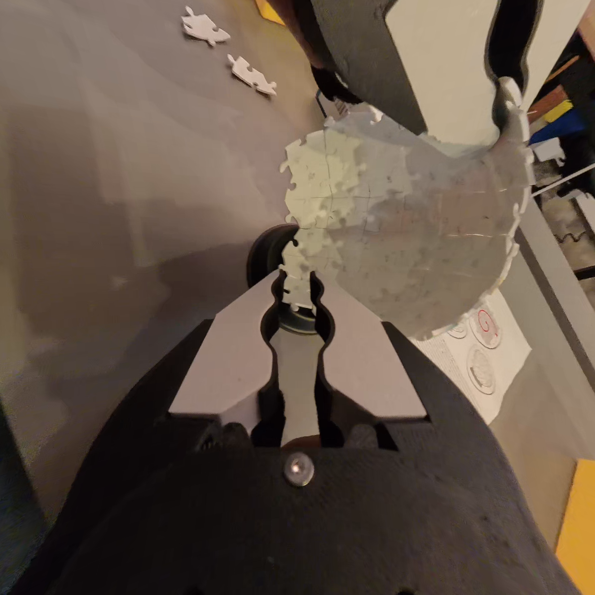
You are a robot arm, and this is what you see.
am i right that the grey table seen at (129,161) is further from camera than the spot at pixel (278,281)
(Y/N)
Y
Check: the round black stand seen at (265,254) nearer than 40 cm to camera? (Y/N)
Y
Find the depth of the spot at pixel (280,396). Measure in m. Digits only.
0.162
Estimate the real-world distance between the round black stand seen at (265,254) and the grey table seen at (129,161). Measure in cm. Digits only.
10.4
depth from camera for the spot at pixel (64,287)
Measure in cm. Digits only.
12.8
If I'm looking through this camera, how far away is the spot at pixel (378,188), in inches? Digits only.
7.0
